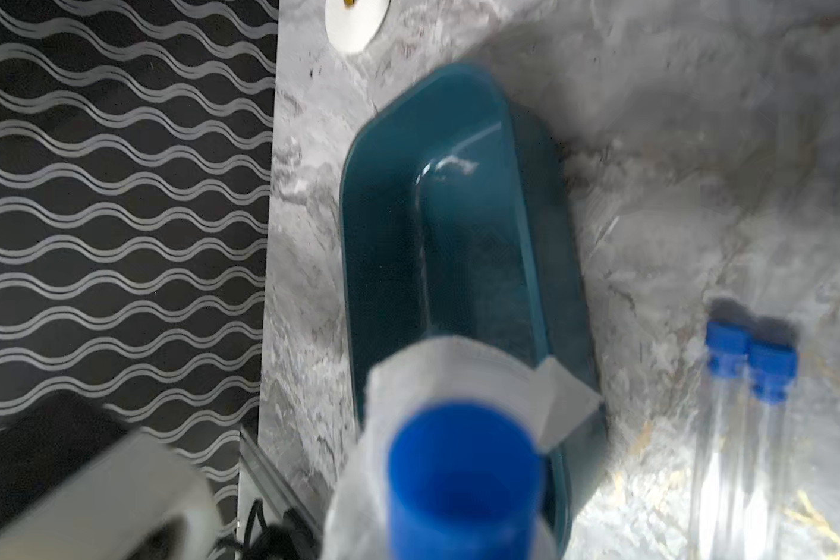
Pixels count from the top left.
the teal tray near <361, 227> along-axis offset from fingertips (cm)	20.2
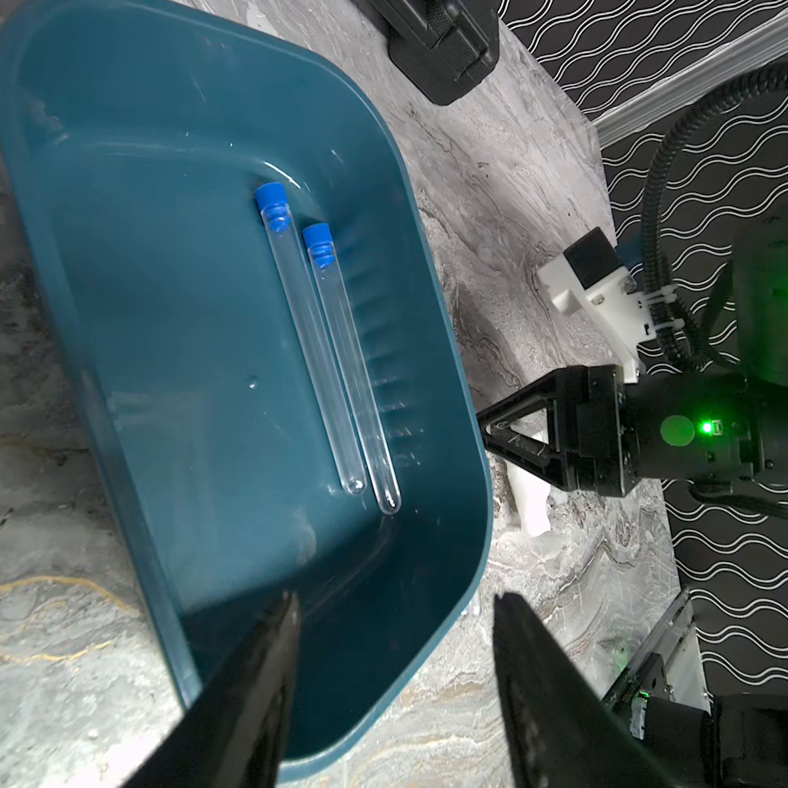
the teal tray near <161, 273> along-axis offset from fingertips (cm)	12.7
